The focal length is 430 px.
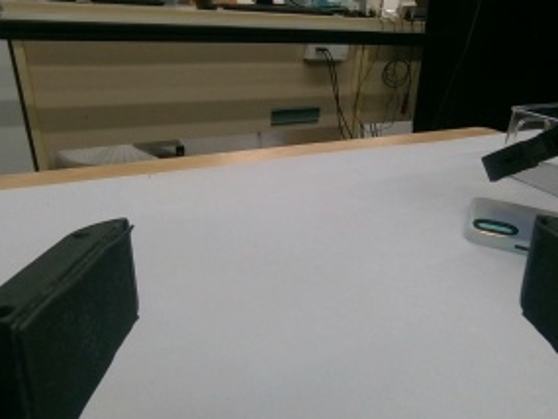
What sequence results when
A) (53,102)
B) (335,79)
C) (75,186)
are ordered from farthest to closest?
(335,79)
(53,102)
(75,186)

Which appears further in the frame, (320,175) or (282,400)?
(320,175)

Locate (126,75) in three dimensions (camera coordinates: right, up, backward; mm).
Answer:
(-481, 423, -1341)

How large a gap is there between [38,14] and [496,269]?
1.302 m

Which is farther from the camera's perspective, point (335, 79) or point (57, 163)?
point (335, 79)

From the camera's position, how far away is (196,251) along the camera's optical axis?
0.967 ft

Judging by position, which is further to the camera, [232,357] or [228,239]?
[228,239]

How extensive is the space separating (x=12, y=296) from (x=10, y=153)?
1.445 meters

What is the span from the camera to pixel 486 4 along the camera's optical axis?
50.82 inches

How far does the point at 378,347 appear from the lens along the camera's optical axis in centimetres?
21.9

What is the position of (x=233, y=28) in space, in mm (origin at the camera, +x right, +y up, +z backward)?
(-117, 471, -1104)

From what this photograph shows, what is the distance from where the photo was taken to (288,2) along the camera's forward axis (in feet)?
6.153

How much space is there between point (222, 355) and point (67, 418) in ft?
0.474

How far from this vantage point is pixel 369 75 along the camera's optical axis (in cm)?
172.6

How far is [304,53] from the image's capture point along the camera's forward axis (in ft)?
5.138

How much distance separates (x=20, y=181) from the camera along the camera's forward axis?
439 mm

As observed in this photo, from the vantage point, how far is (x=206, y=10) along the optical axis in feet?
4.749

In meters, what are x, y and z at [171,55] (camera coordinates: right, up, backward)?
(-0.347, 0.495, -1.371)

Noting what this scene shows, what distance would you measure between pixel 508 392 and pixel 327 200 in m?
0.218

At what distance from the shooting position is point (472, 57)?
53.82 inches

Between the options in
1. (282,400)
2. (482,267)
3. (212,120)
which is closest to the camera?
(282,400)

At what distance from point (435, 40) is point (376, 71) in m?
0.339

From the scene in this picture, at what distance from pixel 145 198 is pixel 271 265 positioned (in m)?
0.147
